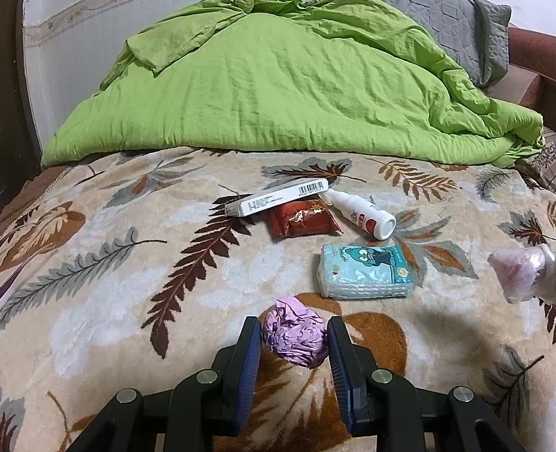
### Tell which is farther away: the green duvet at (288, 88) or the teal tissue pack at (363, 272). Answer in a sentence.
Of the pair the green duvet at (288, 88) and the teal tissue pack at (363, 272), the one farther out is the green duvet.

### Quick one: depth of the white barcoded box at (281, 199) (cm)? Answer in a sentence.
The camera sees the white barcoded box at (281, 199) at a depth of 29 cm.

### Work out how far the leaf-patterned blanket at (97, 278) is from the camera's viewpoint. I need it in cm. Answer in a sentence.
Measured from the camera, the leaf-patterned blanket at (97, 278) is 22 cm away.

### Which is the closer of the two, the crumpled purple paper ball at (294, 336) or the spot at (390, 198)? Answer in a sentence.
Looking at the crumpled purple paper ball at (294, 336) and the spot at (390, 198), what sits nearer the lens is the crumpled purple paper ball at (294, 336).

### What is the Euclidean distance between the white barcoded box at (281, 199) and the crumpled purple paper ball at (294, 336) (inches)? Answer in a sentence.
The actual distance between the white barcoded box at (281, 199) and the crumpled purple paper ball at (294, 336) is close to 8 in.

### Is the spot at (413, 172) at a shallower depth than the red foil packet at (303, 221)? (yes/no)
no

